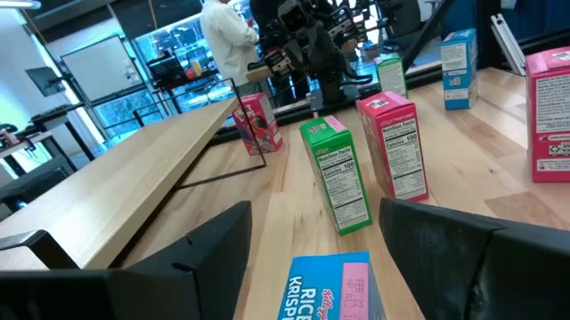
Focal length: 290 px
- check: width of the blue box seen at (460, 43) < 1 inch?
= No
- What depth does the camera see the green box seen at (327, 138) at (inches)? Leave out the unit.
= 11.7
- At what distance from the camera does the blue box seen at (460, 43) appear (inches)? Leave out the unit.
= 18.7
